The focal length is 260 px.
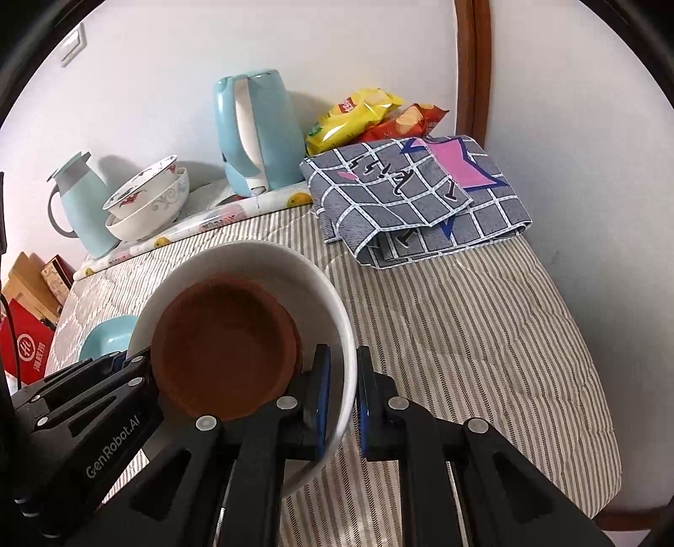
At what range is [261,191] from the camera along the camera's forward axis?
362mm

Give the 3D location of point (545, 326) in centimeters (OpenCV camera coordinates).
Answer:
(21.6, 4.2, 21.1)

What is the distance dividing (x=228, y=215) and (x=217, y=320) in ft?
0.93

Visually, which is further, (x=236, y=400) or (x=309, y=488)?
(x=309, y=488)

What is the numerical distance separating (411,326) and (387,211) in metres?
0.12

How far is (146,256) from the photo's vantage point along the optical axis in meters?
0.36

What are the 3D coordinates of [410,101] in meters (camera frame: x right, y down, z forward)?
(0.142, -0.387, 0.428)

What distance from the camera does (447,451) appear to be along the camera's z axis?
0.203 ft

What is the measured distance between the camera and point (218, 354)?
11.2 centimetres

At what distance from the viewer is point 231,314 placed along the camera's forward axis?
11.8 centimetres

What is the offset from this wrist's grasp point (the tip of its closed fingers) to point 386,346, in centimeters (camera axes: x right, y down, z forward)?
(3.8, 1.8, 9.7)

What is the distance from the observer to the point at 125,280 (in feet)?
1.09

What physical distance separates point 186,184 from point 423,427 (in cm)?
50.1

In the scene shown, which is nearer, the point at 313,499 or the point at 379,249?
the point at 313,499

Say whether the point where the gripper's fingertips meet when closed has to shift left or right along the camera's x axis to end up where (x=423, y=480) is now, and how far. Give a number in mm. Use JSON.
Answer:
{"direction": "right", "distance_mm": 18}

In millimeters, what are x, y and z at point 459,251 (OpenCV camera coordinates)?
(139, -41, 284)

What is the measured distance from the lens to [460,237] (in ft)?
0.94

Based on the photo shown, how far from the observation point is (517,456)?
1.89 inches

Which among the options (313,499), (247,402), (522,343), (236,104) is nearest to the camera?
(247,402)

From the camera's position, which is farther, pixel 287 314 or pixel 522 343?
pixel 522 343

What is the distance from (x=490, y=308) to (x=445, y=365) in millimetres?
81

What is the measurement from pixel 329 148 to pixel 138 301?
0.39 m

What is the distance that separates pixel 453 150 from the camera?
0.999 ft

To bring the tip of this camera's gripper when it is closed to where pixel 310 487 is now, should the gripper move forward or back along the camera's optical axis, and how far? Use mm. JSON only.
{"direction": "forward", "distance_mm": 29}

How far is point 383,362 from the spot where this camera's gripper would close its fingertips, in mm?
100

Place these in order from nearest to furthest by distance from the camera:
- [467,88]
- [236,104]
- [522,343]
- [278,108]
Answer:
1. [522,343]
2. [236,104]
3. [278,108]
4. [467,88]

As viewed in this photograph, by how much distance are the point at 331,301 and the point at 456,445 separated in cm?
6.9
